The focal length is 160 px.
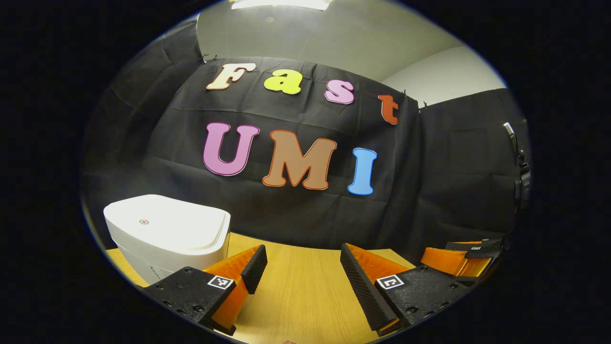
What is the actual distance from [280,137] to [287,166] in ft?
0.513

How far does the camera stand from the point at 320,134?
0.708 m

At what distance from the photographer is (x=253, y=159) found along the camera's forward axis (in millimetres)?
666

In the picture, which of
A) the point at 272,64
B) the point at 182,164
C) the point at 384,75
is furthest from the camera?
the point at 384,75

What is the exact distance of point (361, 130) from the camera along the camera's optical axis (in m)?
0.743

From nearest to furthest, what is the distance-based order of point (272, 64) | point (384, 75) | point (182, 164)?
point (182, 164) < point (272, 64) < point (384, 75)

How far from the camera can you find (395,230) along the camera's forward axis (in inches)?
27.12

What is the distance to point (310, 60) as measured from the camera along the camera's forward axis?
4.445 feet

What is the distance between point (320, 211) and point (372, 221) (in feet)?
0.968

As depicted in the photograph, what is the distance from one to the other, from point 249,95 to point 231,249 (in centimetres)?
85.3

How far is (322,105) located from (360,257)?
0.806 m

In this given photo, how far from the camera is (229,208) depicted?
2.124 ft

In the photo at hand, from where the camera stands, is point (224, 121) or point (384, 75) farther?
point (384, 75)

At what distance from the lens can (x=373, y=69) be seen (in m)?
1.280

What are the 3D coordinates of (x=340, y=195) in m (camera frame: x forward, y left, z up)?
(0.706, -0.171, -0.119)

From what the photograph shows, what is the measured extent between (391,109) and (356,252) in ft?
3.331

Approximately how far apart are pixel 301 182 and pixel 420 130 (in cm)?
89.7

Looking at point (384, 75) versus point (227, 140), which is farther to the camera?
point (384, 75)

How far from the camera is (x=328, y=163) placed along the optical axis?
2.298 ft

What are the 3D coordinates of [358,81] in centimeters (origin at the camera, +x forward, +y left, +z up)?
(79.2, -36.1, 69.7)

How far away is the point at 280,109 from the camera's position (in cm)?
69.9

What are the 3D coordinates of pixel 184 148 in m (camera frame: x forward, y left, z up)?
(0.599, 0.641, 0.151)
